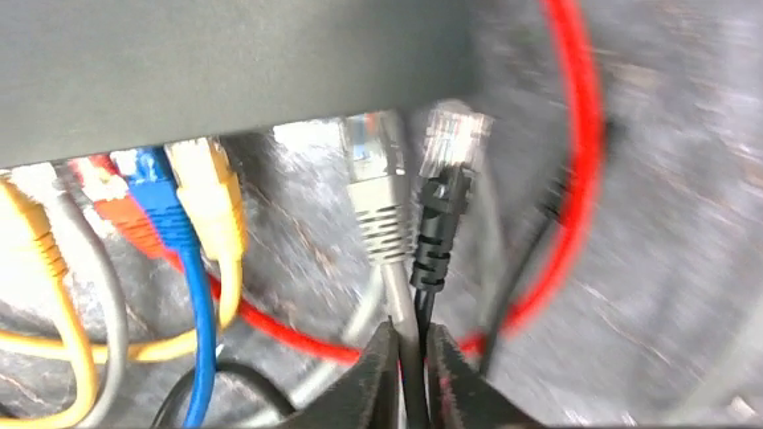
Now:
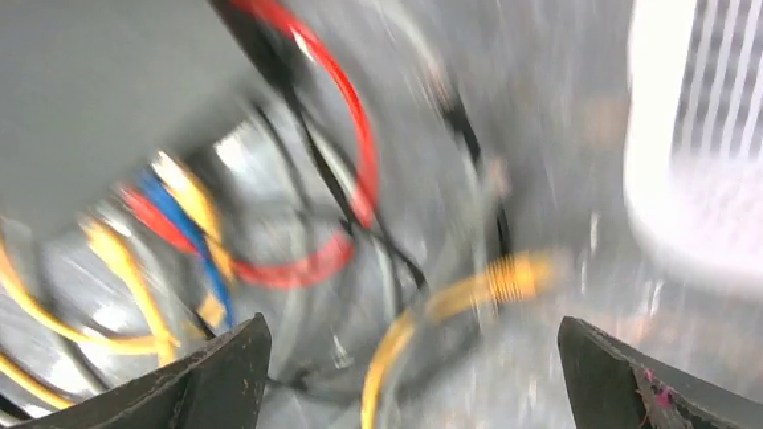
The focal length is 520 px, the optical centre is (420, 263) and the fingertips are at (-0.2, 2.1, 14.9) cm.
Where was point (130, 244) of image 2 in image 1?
[45, 219]
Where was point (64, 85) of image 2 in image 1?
out of view
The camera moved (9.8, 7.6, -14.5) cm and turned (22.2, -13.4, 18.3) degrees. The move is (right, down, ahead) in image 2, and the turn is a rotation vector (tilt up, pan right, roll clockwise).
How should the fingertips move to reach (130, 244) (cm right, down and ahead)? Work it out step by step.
In image 1: (45, 219)
Lens distortion: small
Corrected for the turn = (45, 219) rotated by (-22.2, 13.4, -18.3) degrees = (219, 514)
Shift in y = 514 − 244 = 270 px
Pixels from centre = 514 − 263 = 251 px
Depth = (focal length × move down − pixels from centre × move ahead) / shift = (520 × 7.6 − 251 × (-14.5)) / 270 = (3952 − (-3639.5)) / 270 = 7591.5 / 270 = 28.1 cm
Right of the camera = (x − centre x) × depth / focal length = (130 − 420) × 28.1 / 520 = -15.7 cm
Down from the camera = (y − centre y) × depth / focal length = (244 − 263) × 28.1 / 520 = -1.0 cm
Offset = (right, down, depth) − fingertips = (-15.7, -1.0, 28.1) − (-0.2, 2.1, 14.9) = (-15.5, -3.1, 13.2) cm
Would closing now pinch that exact spot? no
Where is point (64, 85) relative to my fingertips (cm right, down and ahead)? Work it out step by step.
In image 1: out of view, so can't triangulate
Depth ≈ 25.5 cm
Right of the camera ≈ -17.7 cm
Down from the camera ≈ -8.9 cm
Offset = (right, down, depth) − fingertips = (-17.7, -8.9, 25.5) − (-0.2, 2.1, 14.9) = (-17.5, -11.0, 10.6) cm
Would closing now pinch that exact spot? no
